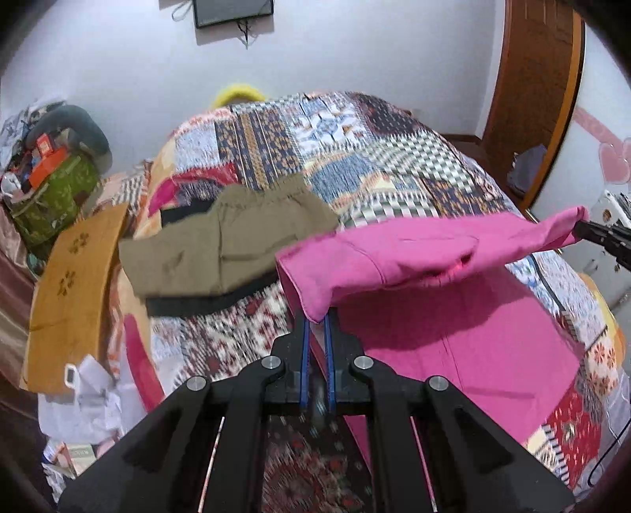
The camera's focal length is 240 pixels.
[request] Work out how far the patchwork bed @ column 355, row 158 is from the camera's viewpoint.
[reply] Approximately 43.0 centimetres.
[request] Work out how far pixel column 179, row 111 is from the camera's viewpoint.
[reply] Approximately 104.1 centimetres.
[request] Work out how far pixel column 492, row 251 is from the camera's viewpoint.
[reply] Approximately 14.0 centimetres.
[request] Work out how far pixel column 226, row 177 is from the camera's viewpoint.
[reply] Approximately 50.4 centimetres.
